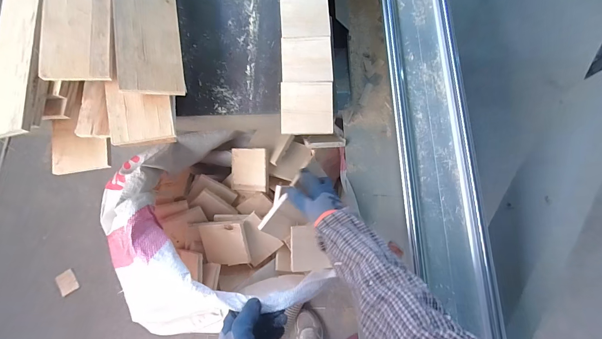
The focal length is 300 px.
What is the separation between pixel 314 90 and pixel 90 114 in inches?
14.30

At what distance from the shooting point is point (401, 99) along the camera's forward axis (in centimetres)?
61.8

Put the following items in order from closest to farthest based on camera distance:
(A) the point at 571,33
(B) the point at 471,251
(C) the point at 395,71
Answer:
(B) the point at 471,251 < (C) the point at 395,71 < (A) the point at 571,33

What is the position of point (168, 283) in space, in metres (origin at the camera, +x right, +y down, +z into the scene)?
(-0.255, 0.219, 0.570)

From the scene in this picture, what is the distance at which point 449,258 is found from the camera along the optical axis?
55.7cm

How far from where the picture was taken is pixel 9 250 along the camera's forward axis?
1243 mm

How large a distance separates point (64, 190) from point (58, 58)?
1121 mm

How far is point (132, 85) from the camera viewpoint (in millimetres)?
433

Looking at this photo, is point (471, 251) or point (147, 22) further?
point (471, 251)

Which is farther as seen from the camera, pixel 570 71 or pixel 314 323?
pixel 570 71

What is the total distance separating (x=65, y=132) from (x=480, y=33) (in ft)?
6.37

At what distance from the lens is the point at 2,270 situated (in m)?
1.22

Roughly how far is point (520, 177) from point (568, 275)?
593mm

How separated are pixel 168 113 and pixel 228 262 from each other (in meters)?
0.30

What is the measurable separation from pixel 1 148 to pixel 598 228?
2.55 meters

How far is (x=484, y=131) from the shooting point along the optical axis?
1.25 meters

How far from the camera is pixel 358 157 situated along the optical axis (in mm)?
670

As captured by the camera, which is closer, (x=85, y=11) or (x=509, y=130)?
(x=85, y=11)

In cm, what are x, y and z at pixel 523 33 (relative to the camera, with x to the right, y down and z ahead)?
(111.9, -68.4, 148.4)

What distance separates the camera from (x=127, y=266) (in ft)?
2.04

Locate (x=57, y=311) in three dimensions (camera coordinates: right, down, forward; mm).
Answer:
(-1063, 619, 1290)

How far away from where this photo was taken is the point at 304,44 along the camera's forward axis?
1.781 ft

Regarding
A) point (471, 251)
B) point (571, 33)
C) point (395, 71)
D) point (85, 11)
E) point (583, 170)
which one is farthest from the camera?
point (571, 33)
